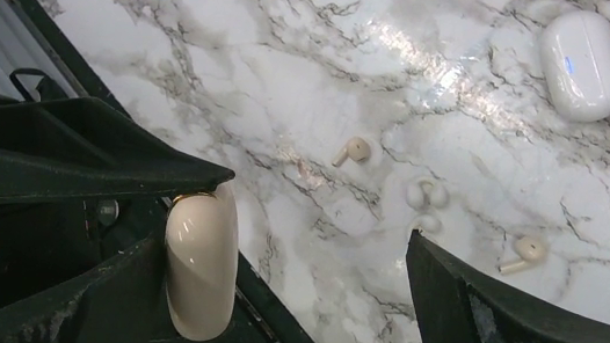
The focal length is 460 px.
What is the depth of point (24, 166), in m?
0.136
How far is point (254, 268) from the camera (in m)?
0.389
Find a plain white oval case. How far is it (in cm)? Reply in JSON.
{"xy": [580, 48], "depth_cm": 26.4}
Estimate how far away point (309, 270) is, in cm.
36.2
